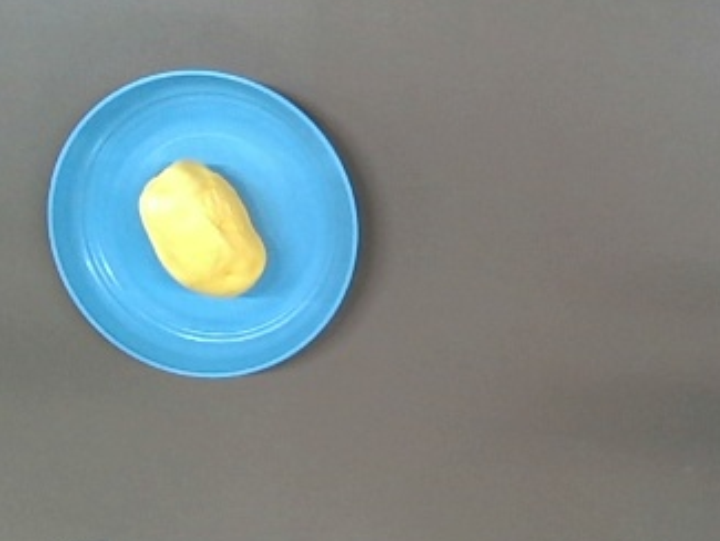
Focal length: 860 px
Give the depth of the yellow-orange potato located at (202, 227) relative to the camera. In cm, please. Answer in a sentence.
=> Relative to the camera, the yellow-orange potato located at (202, 227) sits at a depth of 52.4 cm.
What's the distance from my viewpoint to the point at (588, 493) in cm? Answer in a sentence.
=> The photo places the point at (588, 493) at a depth of 58.8 cm.
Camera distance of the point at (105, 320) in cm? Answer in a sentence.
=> In this image, the depth of the point at (105, 320) is roughly 58.3 cm.
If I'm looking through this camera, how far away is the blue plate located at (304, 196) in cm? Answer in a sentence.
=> The distance between the camera and the blue plate located at (304, 196) comes out to 55.7 cm.
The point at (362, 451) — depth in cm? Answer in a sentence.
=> The point at (362, 451) appears at a camera distance of 60.0 cm.
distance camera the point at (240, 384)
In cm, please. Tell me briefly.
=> The depth of the point at (240, 384) is 59.9 cm.
